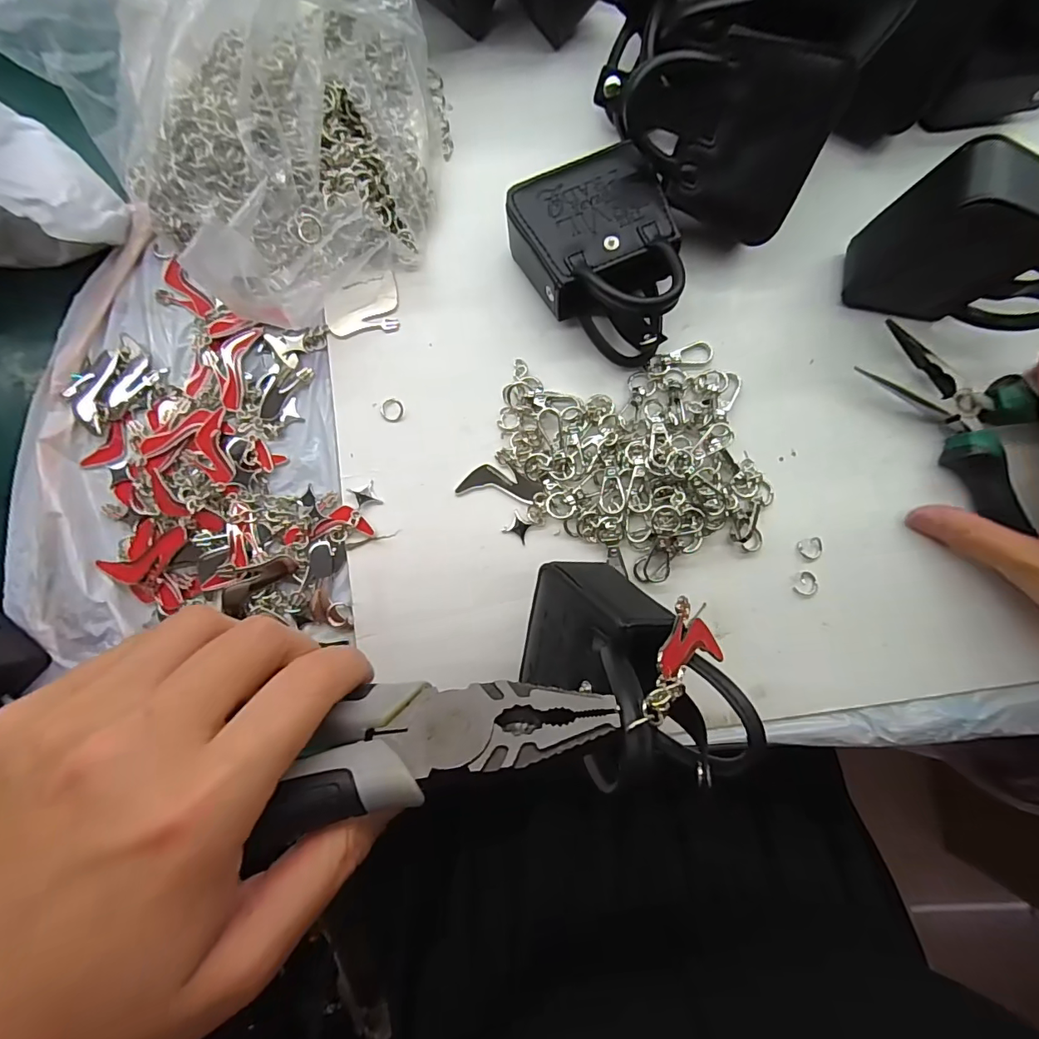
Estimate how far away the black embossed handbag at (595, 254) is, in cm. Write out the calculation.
Edge pixels: (561, 166), (641, 366)
Actual size ≈ 11.1 cm
Apparent size = sqrt((641 - 561)^2 + (366 - 166)^2) = 215 px
Focal length ≈ 490 px
Distance = focal length * actual size / apparent size = 490 * 11.1 / 215 = 25.3 cm
